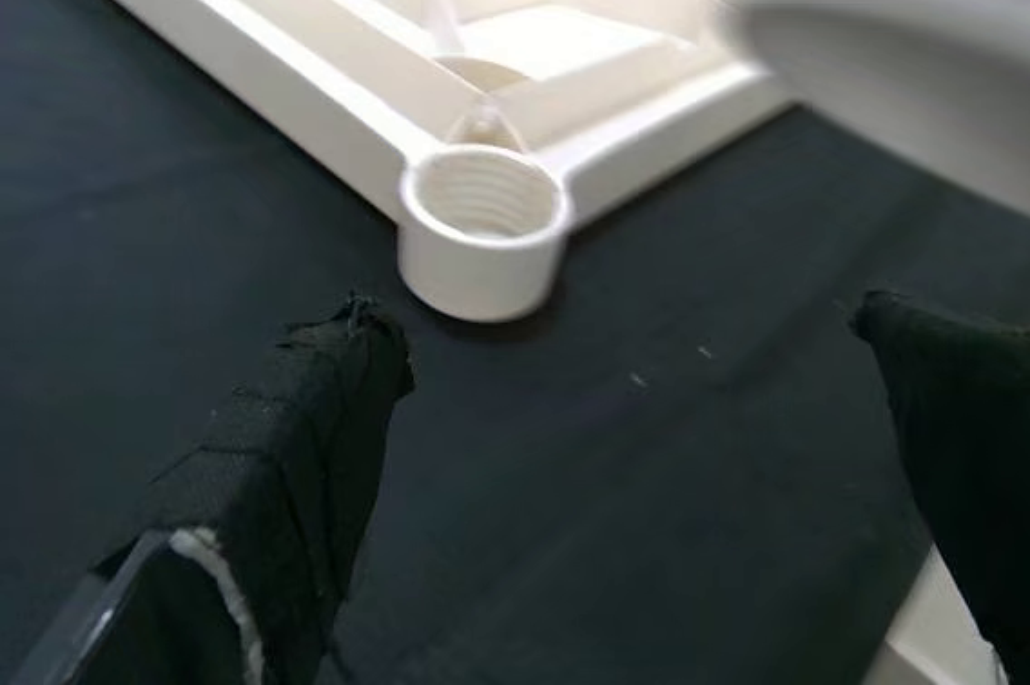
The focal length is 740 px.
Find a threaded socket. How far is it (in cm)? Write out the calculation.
Pixel: (481, 218)
Edge pixels: (483, 321), (488, 147)
Size in the image = √((488 - 483)² + (321 - 147)²) = 174 px
Real size ≈ 5.7 cm
Depth = focal length × real size / size in the image = 740 × 5.7 / 174 = 24.2 cm
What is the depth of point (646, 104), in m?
0.306
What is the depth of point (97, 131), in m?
0.267
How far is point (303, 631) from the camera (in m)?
0.070
